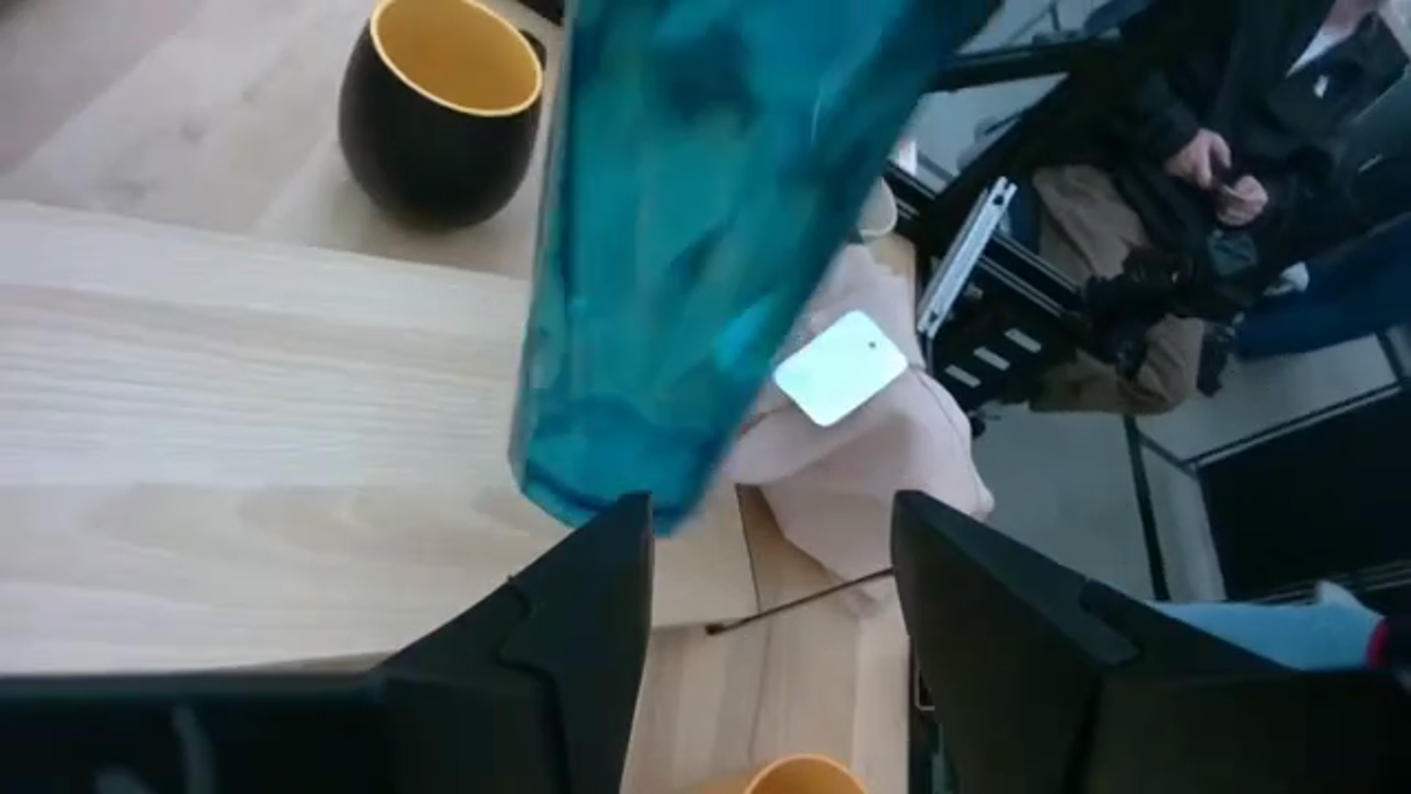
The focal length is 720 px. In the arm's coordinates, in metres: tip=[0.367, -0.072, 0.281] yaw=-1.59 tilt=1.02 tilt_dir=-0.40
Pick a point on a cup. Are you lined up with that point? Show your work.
Cup: at (477, 122)
Where the gripper would land, going straight down: (432, 726)
Error right in the image ≈ -0.048 m, ignoring height (the point only appears right of the landing spot because of the viewpoint)
Error up in the image ≈ 0.270 m
Image right, in the arm's axes = (cos(yaw), sin(yaw)) = (cos(-1.59), sin(-1.59)) = (-0.019, -1.000)
Image up, in the arm's axes = (-sin(yaw), cos(yaw)) = (1.000, -0.019)
Move = error right · image right + error up · image up = -0.048 · (-0.019, -1.000) + 0.270 · (1.000, -0.019) = (0.271, 0.043) m
Goal = tip + move = (0.367, -0.072) + (0.271, 0.043) = (0.638, -0.029) m
Distance to move = √(0.271² + 0.043²) = 0.274 m
Lined up (within 0.02 m)? 0.274 ≥ 0.02, so no
